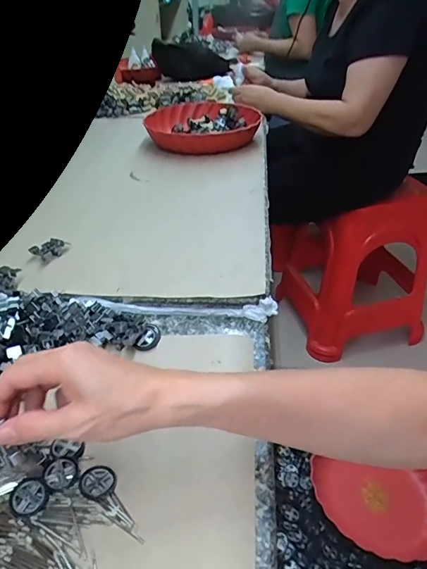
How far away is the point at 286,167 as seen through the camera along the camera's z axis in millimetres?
1196

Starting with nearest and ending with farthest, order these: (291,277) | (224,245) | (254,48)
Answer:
(224,245), (291,277), (254,48)

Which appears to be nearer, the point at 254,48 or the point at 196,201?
the point at 196,201

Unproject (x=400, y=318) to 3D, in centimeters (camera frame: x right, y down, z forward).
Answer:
(54.2, 9.9, 127.9)

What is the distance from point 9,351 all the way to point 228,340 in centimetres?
21.1

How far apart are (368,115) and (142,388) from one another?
2.797 feet

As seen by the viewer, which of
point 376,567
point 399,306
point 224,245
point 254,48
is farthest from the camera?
point 254,48

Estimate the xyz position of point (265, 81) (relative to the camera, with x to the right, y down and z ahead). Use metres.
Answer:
(0.137, -0.538, 1.169)

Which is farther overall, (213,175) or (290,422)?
(213,175)

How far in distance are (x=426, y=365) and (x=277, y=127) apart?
0.904 meters

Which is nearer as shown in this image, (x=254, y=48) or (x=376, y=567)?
(x=376, y=567)

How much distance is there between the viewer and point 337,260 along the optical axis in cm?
127.8

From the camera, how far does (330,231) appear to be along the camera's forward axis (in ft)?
4.157

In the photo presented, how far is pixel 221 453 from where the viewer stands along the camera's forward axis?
36.4 centimetres

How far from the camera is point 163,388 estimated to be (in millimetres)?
300

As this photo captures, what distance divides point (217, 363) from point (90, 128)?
798 mm

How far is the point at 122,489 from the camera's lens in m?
0.340

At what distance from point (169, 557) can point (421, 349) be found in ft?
4.221

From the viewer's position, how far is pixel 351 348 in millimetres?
1359

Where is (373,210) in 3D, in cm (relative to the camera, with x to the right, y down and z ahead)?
(42.5, -19.7, 117.2)

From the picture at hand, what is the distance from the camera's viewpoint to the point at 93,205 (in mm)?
712

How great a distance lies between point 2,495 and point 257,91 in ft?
3.164

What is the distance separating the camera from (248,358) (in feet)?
1.480
